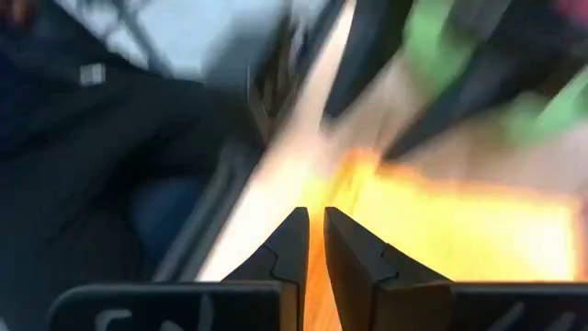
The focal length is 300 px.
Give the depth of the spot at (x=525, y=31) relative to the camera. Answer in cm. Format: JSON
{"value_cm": 10.4}
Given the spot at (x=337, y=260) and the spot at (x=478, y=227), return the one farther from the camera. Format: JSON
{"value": "spot at (x=478, y=227)"}
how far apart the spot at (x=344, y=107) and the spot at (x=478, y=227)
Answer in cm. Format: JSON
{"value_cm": 8.4}
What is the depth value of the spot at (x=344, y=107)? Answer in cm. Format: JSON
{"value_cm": 15.0}
